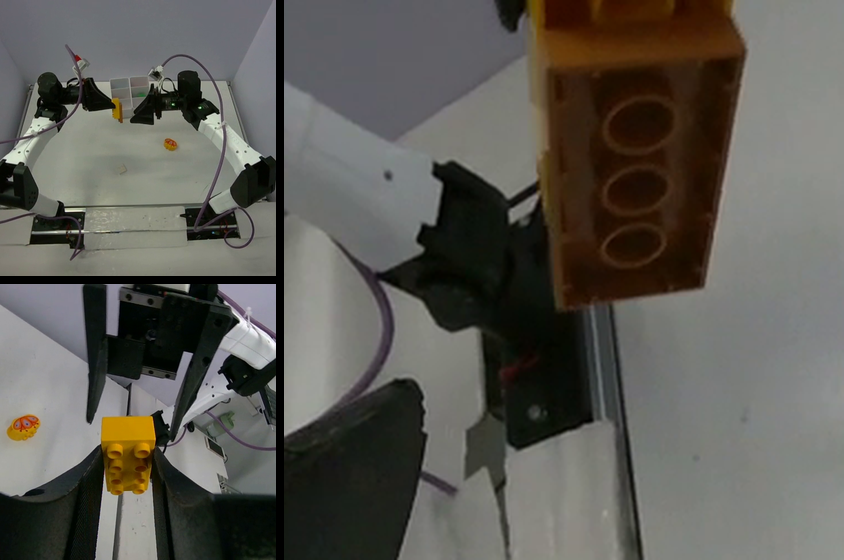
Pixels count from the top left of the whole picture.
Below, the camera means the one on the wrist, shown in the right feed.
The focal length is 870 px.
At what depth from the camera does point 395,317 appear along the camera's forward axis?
80.6cm

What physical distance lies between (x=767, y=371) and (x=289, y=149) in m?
0.298

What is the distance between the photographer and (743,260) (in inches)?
22.39

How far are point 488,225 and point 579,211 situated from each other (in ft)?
1.370

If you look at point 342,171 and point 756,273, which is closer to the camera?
point 342,171

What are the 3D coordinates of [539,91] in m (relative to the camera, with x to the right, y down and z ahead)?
(-0.004, -0.030, 0.140)

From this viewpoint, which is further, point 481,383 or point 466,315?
point 481,383

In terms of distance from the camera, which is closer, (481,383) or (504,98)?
(481,383)

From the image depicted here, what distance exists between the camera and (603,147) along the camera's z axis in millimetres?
149

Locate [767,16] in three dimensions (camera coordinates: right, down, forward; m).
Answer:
(0.157, -0.203, 0.658)

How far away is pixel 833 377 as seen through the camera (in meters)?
0.486

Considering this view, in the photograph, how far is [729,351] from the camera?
0.543 metres

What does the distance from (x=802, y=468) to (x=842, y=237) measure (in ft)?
0.479

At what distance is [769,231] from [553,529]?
0.241 m

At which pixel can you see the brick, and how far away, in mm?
[628, 98], 139 mm

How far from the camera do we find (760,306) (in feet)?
1.778

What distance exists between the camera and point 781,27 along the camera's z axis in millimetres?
643

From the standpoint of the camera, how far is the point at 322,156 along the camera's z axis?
499mm
